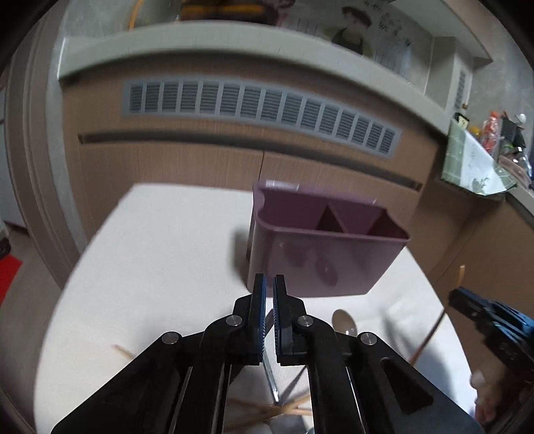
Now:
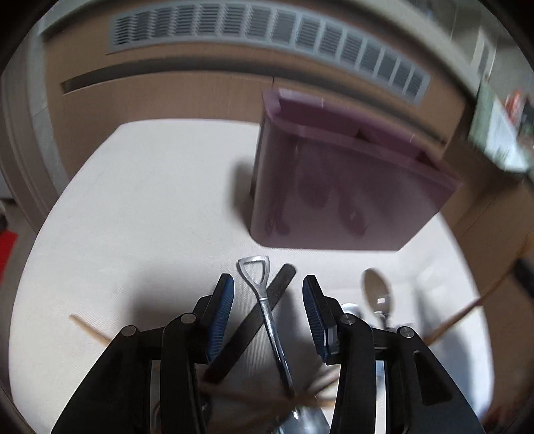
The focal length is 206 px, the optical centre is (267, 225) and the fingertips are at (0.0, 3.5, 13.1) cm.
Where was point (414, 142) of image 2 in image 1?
[376, 204]
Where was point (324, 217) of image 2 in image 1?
[303, 274]
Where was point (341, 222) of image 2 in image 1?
[317, 276]
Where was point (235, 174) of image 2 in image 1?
[234, 241]
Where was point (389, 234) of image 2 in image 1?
[356, 283]
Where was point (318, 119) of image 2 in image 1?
[294, 203]
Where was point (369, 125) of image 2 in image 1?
[334, 200]
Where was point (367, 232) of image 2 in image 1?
[338, 282]
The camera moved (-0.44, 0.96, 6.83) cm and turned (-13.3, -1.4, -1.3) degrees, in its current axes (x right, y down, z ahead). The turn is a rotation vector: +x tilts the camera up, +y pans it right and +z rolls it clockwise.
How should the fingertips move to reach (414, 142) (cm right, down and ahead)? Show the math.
Same point in image 1: (376, 204)
Lens distortion: too large to triangulate
Estimated depth ≈ 17.1 cm
Right of the camera ≈ 16.2 cm
Down from the camera ≈ -9.2 cm
From the fingertips = (right, down, depth) - fingertips = (16.2, -9.2, 17.1) - (0.0, 3.5, 13.1) = (16.2, -12.7, 4.0) cm
If I closed now, would that point be between the fingertips? no
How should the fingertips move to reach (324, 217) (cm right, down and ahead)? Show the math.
Same point in image 1: (303, 274)
Lens distortion: too large to triangulate
Estimated depth ≈ 14.5 cm
Right of the camera ≈ 4.2 cm
Down from the camera ≈ -0.6 cm
From the fingertips = (right, down, depth) - fingertips = (4.2, -0.6, 14.5) - (0.0, 3.5, 13.1) = (4.2, -4.1, 1.4) cm
If I closed now, would that point be between the fingertips? no
